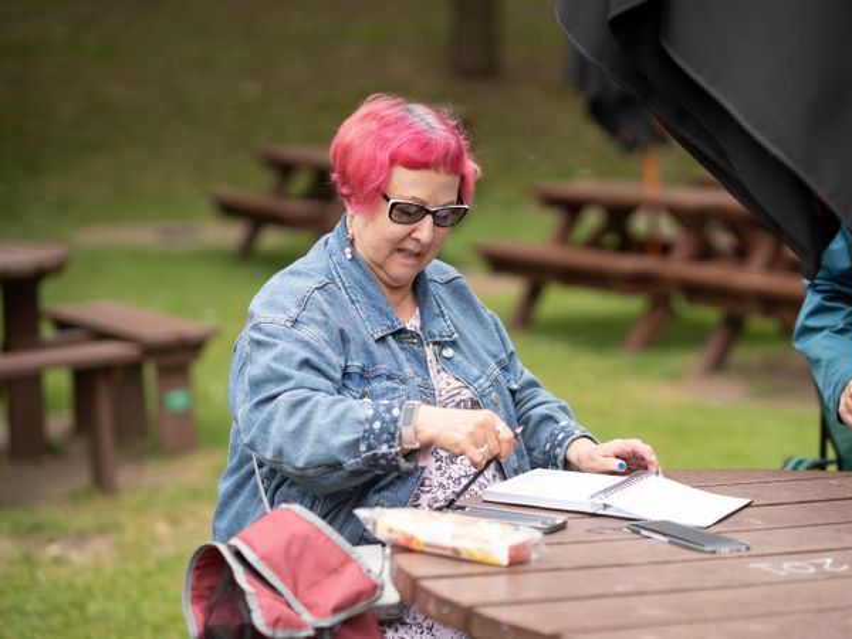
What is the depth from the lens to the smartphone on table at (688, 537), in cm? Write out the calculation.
Opposite edges: (629, 524), (747, 551)
Physical span parallel to the image plane ≈ 21.1 cm
Span in pixels = √((747 - 629)² + (551 - 524)²) = 121 px
Focal length ≈ 2530 px
Depth = focal length · physical span / span in pixels = 2530 · 21.1 / 121 = 441.2 cm
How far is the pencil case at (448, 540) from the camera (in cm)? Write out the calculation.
Opposite edges: (356, 516), (538, 551)
Physical span parallel to the image plane ≈ 30.5 cm
Span in pixels = √((538 - 356)² + (551 - 516)²) = 185 px
Depth = focal length · physical span / span in pixels = 2530 · 30.5 / 185 = 417.1 cm
